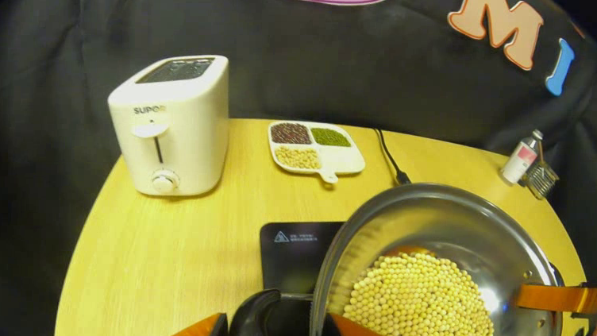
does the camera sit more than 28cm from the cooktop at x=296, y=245 Nope.
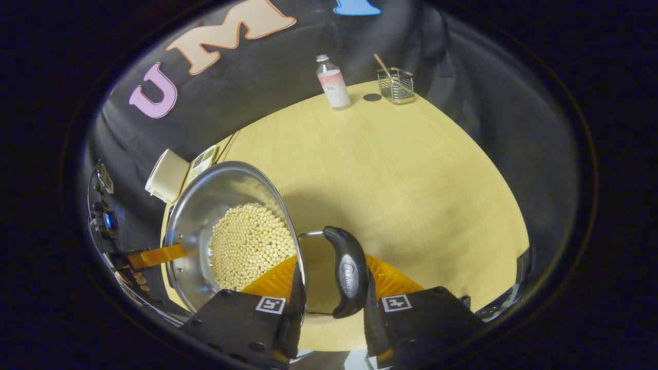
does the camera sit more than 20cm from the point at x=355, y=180 Yep.
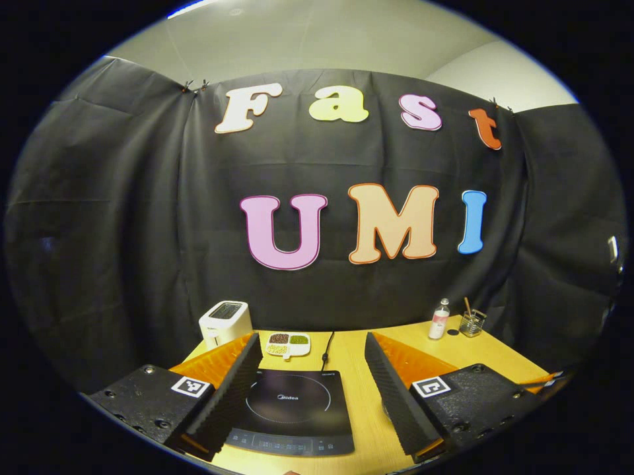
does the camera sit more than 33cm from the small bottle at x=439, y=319 Yep.
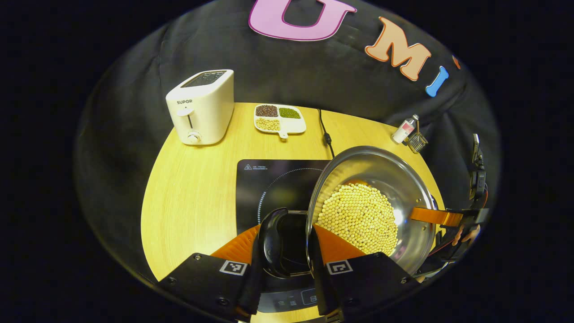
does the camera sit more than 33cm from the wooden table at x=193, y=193 Nope.
